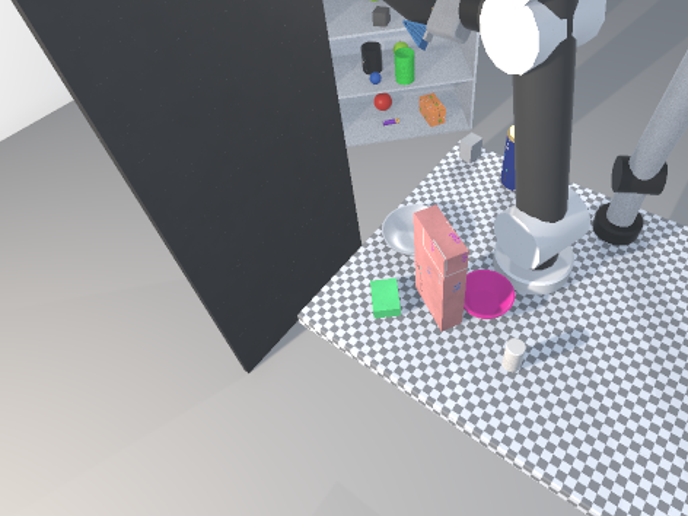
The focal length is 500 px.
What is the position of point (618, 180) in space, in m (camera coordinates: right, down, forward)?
(0.430, -0.122, 0.752)

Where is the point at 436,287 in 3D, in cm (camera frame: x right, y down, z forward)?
(13.6, 4.2, 72.5)

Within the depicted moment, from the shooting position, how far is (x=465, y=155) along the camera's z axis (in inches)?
39.53

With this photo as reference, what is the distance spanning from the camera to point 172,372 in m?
1.552

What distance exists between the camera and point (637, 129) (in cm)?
193.0

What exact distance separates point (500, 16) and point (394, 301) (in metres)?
0.440

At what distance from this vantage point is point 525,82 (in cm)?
58.7

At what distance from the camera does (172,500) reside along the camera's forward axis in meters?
1.332

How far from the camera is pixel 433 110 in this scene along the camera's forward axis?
2028mm

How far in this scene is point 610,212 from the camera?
0.823m

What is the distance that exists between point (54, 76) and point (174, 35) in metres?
1.985

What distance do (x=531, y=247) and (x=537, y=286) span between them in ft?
0.302

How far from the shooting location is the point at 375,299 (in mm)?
816

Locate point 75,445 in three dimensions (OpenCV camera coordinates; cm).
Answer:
(-72.3, 50.5, 145.8)

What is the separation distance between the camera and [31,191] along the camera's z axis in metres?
2.152

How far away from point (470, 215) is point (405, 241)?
136 millimetres
